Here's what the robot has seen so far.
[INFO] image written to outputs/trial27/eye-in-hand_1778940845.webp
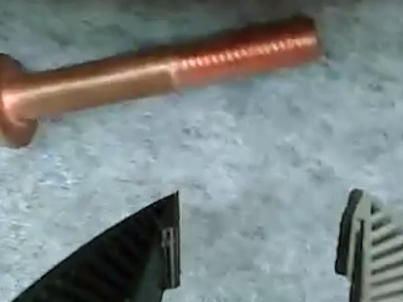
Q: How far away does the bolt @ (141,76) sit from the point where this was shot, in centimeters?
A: 12.3 centimeters.
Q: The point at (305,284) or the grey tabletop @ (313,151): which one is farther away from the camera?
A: The point at (305,284).
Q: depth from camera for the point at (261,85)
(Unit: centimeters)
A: 12.6 centimeters.
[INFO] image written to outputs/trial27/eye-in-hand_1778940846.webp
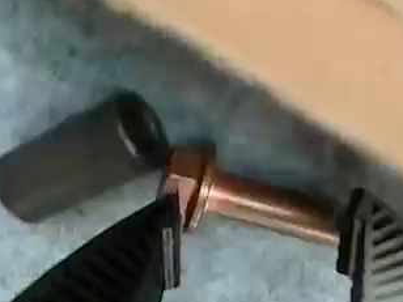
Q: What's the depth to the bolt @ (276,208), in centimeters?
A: 11.7 centimeters.
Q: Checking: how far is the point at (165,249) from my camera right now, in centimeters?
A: 11.7 centimeters.
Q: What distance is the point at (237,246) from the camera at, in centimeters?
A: 13.2 centimeters.
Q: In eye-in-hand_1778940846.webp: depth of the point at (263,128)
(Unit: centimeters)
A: 11.1 centimeters.
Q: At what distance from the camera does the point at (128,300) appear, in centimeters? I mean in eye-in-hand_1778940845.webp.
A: 9.9 centimeters.
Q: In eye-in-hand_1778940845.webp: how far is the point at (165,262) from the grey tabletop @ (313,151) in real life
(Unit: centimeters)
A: 4.1 centimeters.
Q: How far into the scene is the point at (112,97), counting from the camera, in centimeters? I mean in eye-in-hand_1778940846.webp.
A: 11.1 centimeters.
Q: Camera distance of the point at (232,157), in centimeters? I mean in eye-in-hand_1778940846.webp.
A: 11.7 centimeters.
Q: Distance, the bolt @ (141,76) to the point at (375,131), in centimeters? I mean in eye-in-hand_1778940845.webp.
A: 5.2 centimeters.
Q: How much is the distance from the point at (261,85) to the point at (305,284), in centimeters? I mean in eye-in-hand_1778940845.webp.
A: 6.2 centimeters.
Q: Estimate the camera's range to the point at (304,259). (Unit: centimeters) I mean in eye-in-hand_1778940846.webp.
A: 13.1 centimeters.
